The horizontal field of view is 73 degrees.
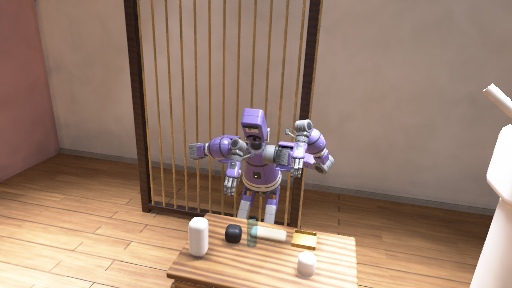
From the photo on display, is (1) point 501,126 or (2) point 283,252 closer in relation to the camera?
(2) point 283,252

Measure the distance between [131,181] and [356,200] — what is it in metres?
2.641

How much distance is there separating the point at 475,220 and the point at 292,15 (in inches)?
113.11

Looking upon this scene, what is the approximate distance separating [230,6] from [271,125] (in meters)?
1.357

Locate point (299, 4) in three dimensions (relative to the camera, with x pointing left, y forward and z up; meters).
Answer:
(-0.437, 3.459, 1.402)

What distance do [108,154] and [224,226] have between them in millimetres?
3211

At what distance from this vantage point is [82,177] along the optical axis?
414.6cm

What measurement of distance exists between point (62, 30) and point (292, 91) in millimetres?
2877

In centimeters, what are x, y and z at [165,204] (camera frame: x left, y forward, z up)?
(90.8, 345.4, -60.7)

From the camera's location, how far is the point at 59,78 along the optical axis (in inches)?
173.33

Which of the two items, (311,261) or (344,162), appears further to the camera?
(344,162)

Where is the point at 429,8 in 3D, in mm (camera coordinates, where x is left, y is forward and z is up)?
(-1621, 3216, 1266)

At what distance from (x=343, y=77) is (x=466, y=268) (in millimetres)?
2072

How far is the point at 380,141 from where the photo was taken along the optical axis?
374.7cm

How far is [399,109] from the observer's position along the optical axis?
3.587 meters

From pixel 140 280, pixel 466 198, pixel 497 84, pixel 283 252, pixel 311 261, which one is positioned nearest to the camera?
pixel 311 261

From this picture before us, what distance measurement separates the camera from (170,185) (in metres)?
4.054

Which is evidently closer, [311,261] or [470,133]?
[311,261]

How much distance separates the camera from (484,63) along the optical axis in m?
3.268

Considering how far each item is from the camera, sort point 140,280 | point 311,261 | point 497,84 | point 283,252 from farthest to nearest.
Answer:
point 497,84, point 140,280, point 283,252, point 311,261

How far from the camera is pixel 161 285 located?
2594mm

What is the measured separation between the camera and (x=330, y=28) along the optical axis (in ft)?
11.386

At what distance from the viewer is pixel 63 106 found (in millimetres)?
4537
